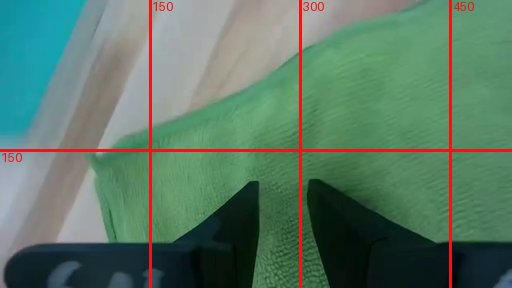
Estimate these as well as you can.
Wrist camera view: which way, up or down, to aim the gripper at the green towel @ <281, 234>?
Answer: Down.
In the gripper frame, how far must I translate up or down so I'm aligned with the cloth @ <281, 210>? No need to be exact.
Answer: Down: 1 cm.
